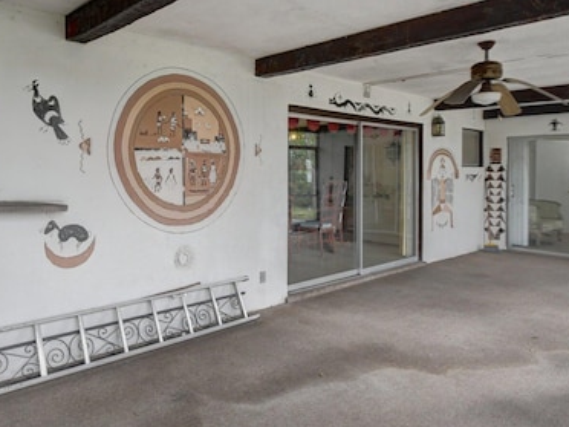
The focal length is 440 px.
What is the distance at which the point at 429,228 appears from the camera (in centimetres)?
738

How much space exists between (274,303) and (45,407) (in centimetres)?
265

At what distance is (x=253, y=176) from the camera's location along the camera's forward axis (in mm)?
4632

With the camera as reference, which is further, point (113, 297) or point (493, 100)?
point (493, 100)

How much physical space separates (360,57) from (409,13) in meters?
0.62

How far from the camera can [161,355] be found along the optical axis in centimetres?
356

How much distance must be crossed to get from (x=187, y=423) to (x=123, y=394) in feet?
1.88

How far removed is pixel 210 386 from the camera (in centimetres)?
308

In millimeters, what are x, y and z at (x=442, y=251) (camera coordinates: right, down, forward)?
(2541, 595, 7786)

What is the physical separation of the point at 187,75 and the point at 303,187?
215 cm

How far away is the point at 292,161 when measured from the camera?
5257mm

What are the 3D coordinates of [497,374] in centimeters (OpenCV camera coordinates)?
(151, 114, 356)

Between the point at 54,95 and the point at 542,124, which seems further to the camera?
the point at 542,124

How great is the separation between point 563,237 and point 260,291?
640 centimetres

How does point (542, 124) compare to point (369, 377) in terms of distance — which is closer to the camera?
point (369, 377)

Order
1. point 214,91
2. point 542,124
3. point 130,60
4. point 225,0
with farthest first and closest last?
point 542,124
point 214,91
point 130,60
point 225,0

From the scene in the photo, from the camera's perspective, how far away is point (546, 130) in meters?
8.29

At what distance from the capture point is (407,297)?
549cm

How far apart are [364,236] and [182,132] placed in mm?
3465

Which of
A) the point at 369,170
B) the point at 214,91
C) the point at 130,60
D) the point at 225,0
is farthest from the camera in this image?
the point at 369,170

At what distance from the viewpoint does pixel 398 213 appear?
7.22m

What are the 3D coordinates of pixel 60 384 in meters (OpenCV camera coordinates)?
(-1.57, 1.19, 2.99)

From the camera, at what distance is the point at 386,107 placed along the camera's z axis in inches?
251
